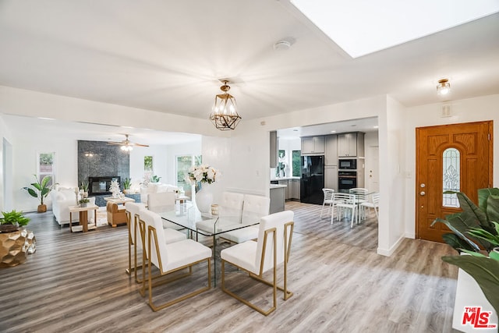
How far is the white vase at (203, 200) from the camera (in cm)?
323.6
